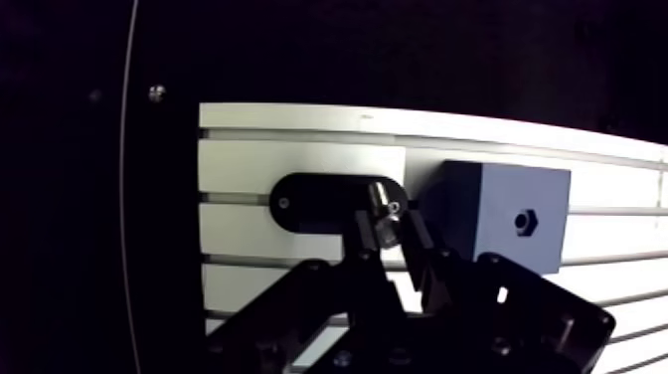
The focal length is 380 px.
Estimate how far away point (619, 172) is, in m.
0.29
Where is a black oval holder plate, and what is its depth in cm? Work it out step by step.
Pixel: (316, 200)
Edge pixels: (269, 202), (406, 206)
Apparent size = √((406 - 269)² + (206 - 202)²) = 137 px
True size ≈ 10.2 cm
Depth = focal length · true size / apparent size = 380 · 10.2 / 137 = 28.3 cm
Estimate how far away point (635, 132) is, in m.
0.29
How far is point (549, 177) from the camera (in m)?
0.22
